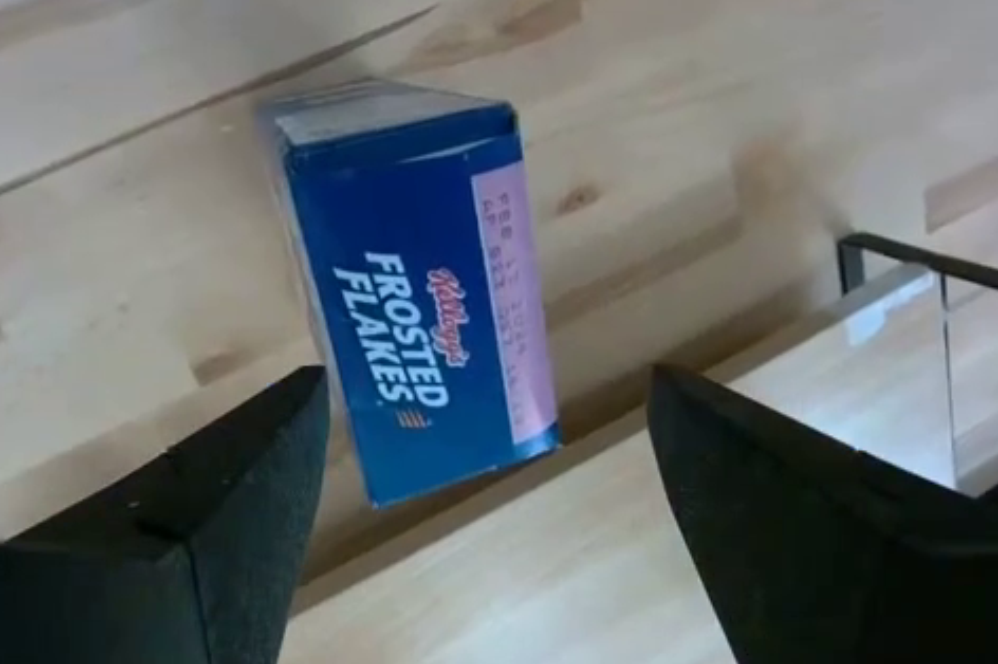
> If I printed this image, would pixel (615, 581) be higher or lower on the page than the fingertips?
lower
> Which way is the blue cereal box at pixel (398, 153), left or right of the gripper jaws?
left
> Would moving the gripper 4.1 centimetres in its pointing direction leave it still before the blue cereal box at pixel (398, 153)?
no
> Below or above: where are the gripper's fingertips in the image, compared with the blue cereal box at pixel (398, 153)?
below
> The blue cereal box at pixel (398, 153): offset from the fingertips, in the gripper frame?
1.7 centimetres left / 3.7 centimetres up / 1.7 centimetres forward
